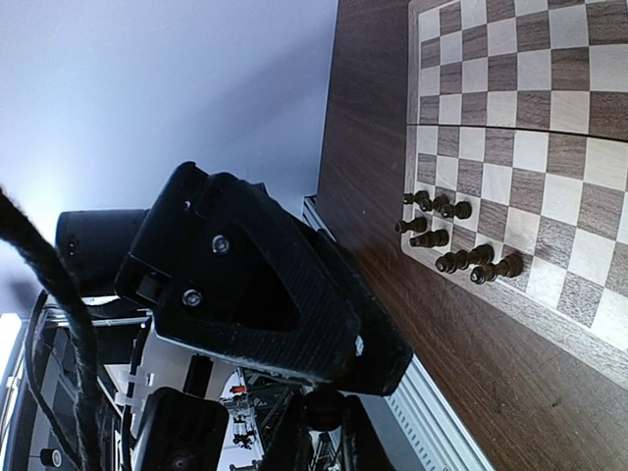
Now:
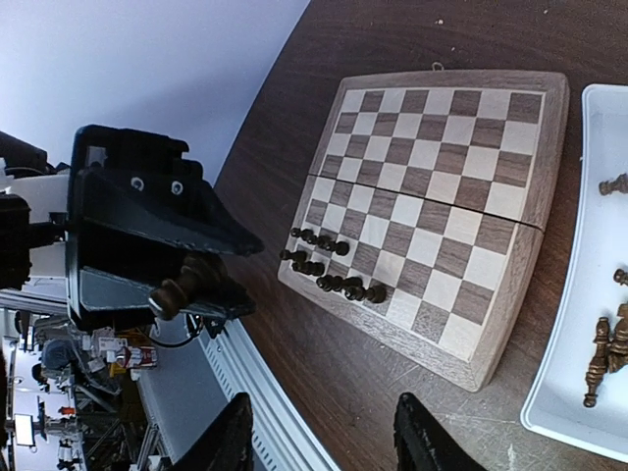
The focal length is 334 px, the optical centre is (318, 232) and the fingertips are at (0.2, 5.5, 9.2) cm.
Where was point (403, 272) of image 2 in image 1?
[540, 234]
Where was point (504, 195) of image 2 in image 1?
out of view
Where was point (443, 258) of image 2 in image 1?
[587, 212]
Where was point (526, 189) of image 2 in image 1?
out of view
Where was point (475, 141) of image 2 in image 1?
[595, 38]
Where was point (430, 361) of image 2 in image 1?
[581, 350]
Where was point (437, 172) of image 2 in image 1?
[556, 92]
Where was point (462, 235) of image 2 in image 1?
[609, 178]
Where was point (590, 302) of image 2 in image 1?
out of view
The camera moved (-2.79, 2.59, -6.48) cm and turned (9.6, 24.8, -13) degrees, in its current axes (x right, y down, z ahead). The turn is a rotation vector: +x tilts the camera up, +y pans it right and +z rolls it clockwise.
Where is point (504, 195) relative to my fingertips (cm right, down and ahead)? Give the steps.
Same point in image 1: out of view, so can't triangulate
Estimated depth ≈ 24.7 cm
Right of the camera ≈ 15.5 cm
Down from the camera ≈ -3.1 cm
Offset = (right, down, depth) - fingertips = (15.5, -3.1, 24.7) - (0.2, 5.5, 9.2) = (15.3, -8.6, 15.5) cm
Would closing now pinch that exact spot? no
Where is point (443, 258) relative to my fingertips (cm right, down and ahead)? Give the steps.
Same point in image 1: (587, 212)
Lens distortion: too large to triangulate
Estimated depth ≈ 27.8 cm
Right of the camera ≈ 10.9 cm
Down from the camera ≈ 2.3 cm
Offset = (right, down, depth) - fingertips = (10.9, 2.3, 27.8) - (0.2, 5.5, 9.2) = (10.7, -3.2, 18.6) cm
Would closing now pinch that exact spot? no
